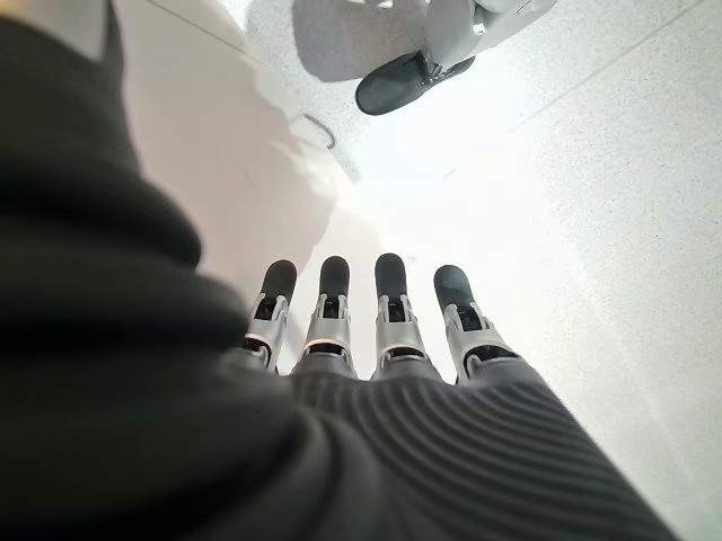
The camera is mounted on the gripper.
(1) how far is the point at 528,42 from the point at 459,294 in real life
a. 338 mm b. 551 mm
Solution: b
(2) Less than 50 mm between the lens and the point at 459,294?
a. Yes b. No
Solution: b
(3) what is distance of the point at 582,87 to the camera
a. 2029 mm b. 487 mm c. 995 mm
Solution: b
(4) Along the camera's optical axis, how much farther is the point at 712,410 than the point at 528,42?
a. 45 mm b. 206 mm c. 21 mm d. 96 mm
Solution: b
